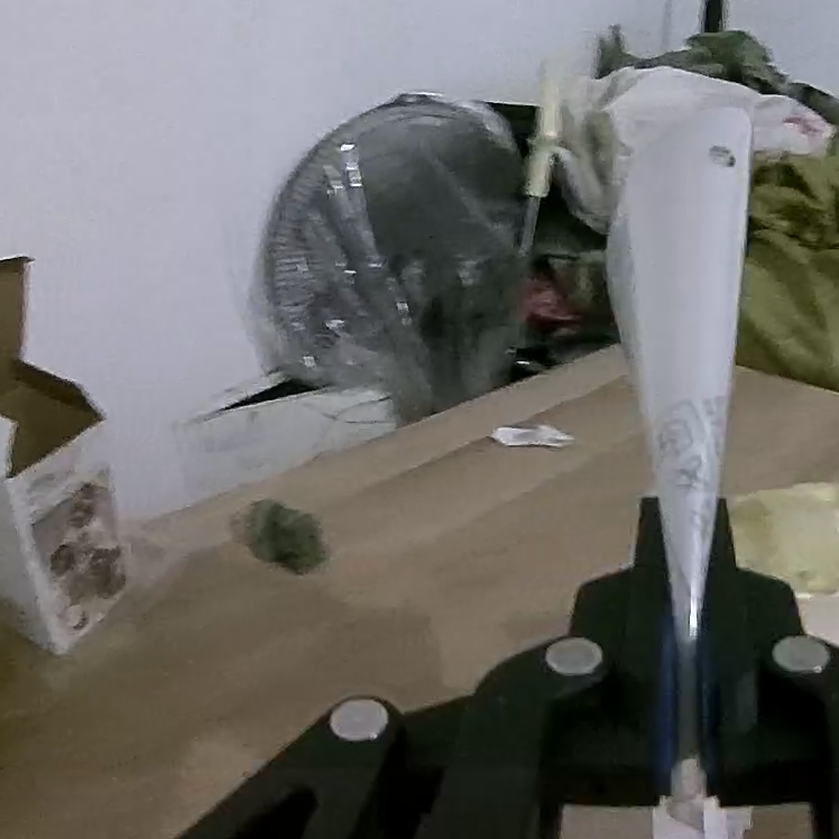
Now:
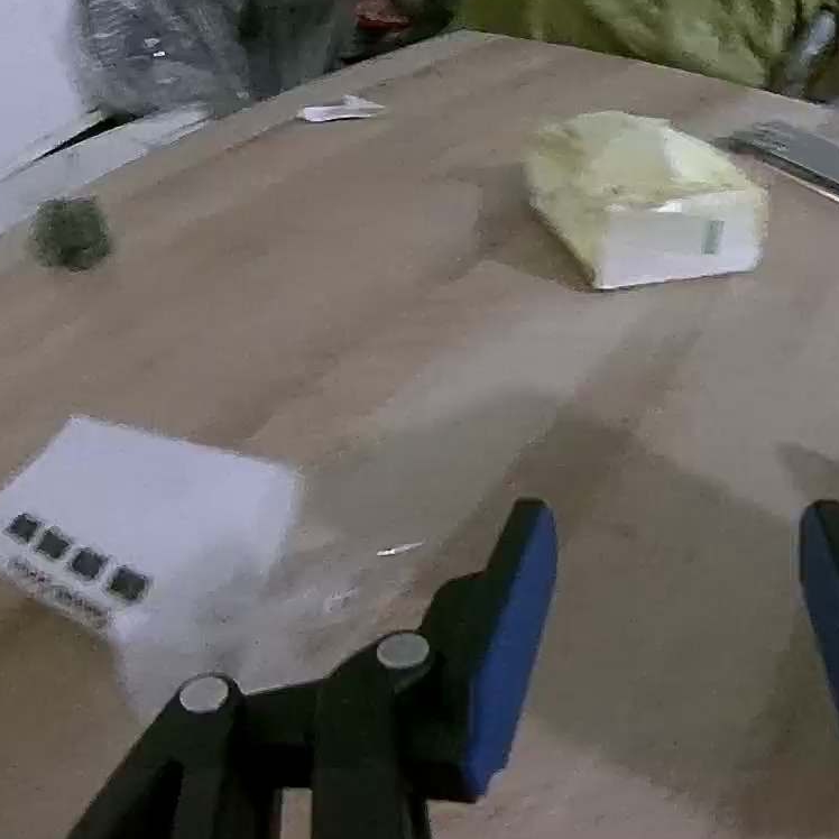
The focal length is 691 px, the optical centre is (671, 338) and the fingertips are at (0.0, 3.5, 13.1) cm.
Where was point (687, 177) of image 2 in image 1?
out of view
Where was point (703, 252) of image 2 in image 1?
out of view
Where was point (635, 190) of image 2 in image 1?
[818, 575]
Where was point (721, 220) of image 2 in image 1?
out of view
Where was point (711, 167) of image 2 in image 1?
out of view
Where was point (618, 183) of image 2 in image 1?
[804, 568]
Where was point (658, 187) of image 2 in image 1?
[838, 574]
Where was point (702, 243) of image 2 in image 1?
out of view
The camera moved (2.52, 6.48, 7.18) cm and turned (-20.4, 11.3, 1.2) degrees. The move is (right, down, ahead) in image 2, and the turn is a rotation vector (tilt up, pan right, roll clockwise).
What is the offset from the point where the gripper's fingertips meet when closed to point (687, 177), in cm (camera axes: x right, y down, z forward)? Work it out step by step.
Same point in image 1: out of view, so can't triangulate
Estimated depth ≈ 32.6 cm
Right of the camera ≈ 0.7 cm
Down from the camera ≈ -7.8 cm
Offset = (right, down, depth) - fingertips = (0.7, -7.8, 32.6) - (0.0, 3.5, 13.1) = (0.7, -11.3, 19.5) cm
Between the fingers? no
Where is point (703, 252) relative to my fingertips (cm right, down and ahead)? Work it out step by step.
Same point in image 1: out of view, so can't triangulate
Estimated depth ≈ 34.5 cm
Right of the camera = (x - centre x) * depth / focal length = (703 - 671) * 34.5 / 691 = 1.6 cm
Down from the camera = (y - centre y) * depth / focal length = (252 - 338) * 34.5 / 691 = -4.3 cm
Offset = (right, down, depth) - fingertips = (1.6, -4.3, 34.5) - (0.0, 3.5, 13.1) = (1.6, -7.8, 21.4) cm
Between the fingers? no
